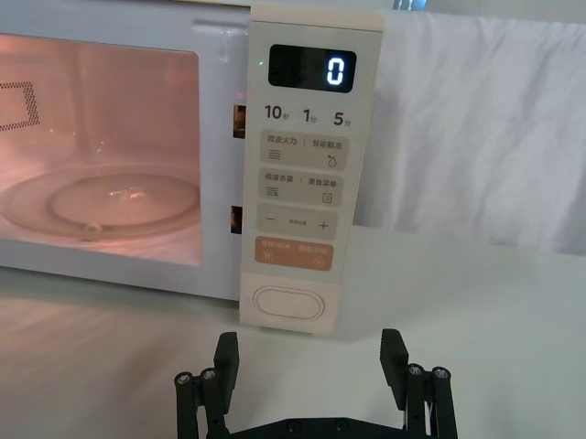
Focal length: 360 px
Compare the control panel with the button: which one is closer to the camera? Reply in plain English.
The control panel.
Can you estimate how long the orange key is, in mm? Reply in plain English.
It comes to about 59mm.
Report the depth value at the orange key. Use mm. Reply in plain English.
About 274mm.
